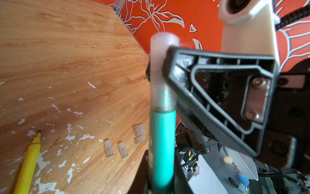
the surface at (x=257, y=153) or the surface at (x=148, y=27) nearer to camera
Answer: surface at (x=257, y=153)
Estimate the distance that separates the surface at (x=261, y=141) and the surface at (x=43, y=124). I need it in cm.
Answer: 33.8
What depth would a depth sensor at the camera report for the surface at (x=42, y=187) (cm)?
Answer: 18.3
